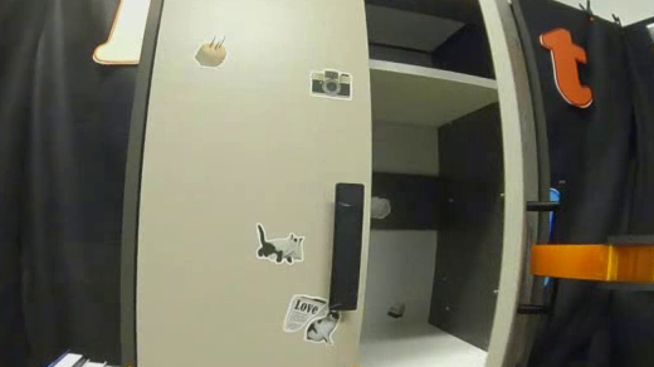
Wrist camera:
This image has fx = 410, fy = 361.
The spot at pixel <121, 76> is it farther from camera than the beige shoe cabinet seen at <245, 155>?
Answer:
yes
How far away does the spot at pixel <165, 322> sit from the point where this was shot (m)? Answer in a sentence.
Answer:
Relative to the camera, the spot at pixel <165, 322> sits at a depth of 0.386 meters.
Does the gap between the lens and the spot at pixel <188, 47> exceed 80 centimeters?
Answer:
no
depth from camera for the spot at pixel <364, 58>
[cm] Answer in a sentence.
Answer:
The spot at pixel <364, 58> is at a depth of 47.4 centimeters.
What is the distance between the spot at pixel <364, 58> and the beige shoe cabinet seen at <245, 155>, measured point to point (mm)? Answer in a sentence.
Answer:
The distance separating the spot at pixel <364, 58> and the beige shoe cabinet seen at <245, 155> is roughly 201 millimeters.
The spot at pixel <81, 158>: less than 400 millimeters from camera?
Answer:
no
